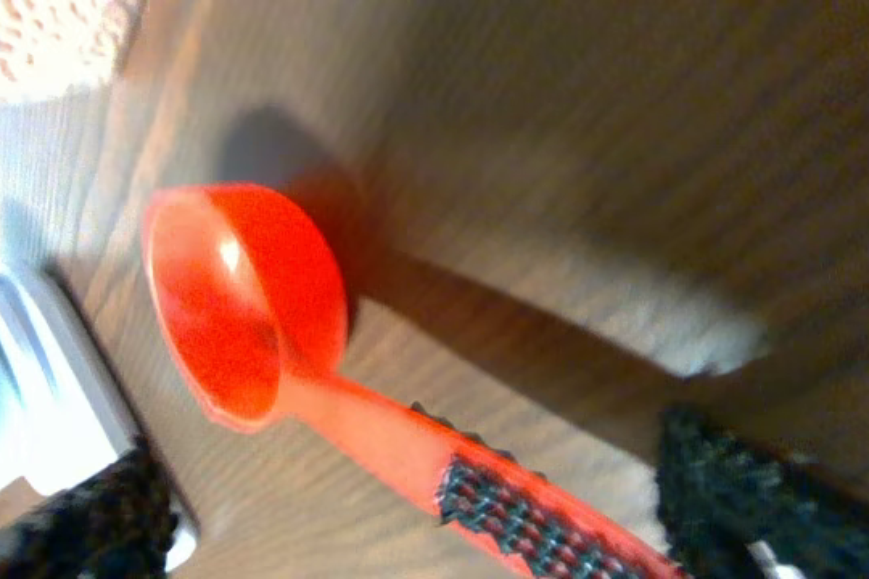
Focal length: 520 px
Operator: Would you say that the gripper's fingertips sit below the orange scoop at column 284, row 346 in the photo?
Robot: yes
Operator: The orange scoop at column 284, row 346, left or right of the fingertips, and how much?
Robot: 2.7cm left
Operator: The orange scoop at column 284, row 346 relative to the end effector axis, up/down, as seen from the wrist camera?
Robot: 0.8cm up
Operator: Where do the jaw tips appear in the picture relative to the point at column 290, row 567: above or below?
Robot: above
